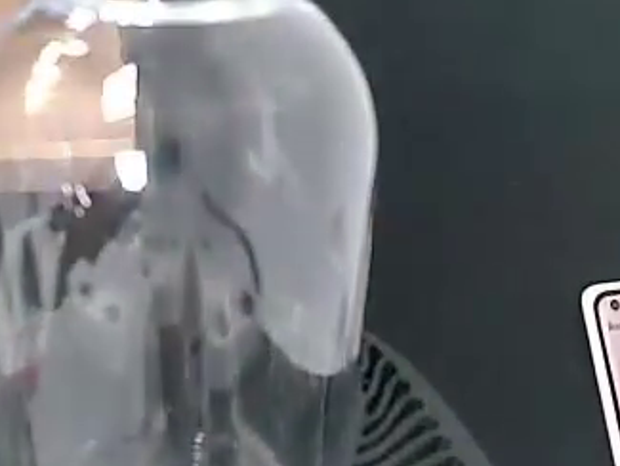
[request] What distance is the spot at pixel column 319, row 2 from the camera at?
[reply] 385 mm
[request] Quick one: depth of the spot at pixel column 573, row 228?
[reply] 424 mm
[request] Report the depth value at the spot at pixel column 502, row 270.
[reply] 404 mm
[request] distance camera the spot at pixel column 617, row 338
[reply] 420 mm
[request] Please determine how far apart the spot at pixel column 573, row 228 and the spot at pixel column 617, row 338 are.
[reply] 54 mm
